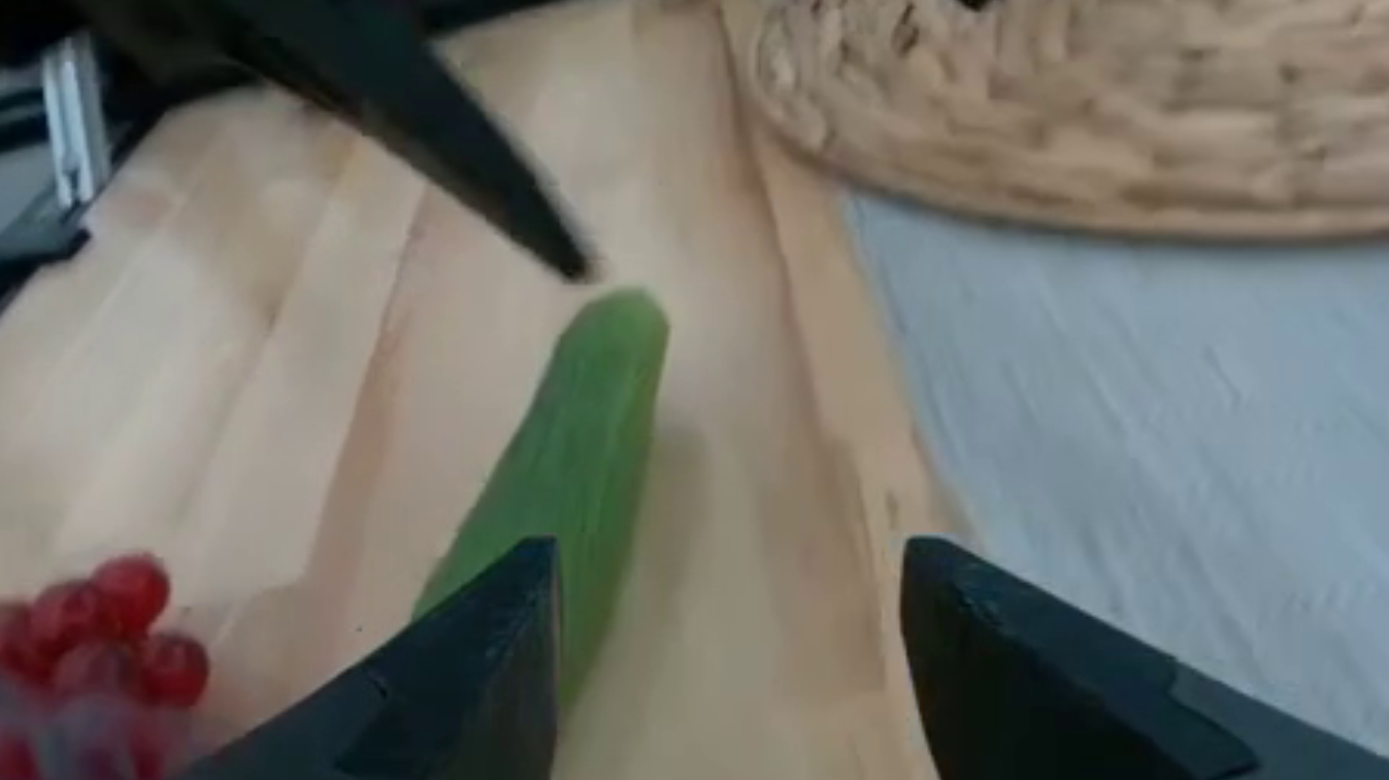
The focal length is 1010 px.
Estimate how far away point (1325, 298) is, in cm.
24.2
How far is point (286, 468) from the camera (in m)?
0.298
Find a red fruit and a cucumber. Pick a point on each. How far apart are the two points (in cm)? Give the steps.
Red fruit: at (134, 583), depth ~ 22.9 cm
Cucumber: at (567, 484), depth ~ 21.7 cm
Offset in the image plane ~ 10.3 cm
Depth offset = 22.9 - 21.7 = 1.2 cm
Total distance = sqrt(offset in the image plane**2 + depth offset**2) = sqrt(10.3**2 + 1.2**2) = 10.4 cm
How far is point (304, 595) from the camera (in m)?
0.254
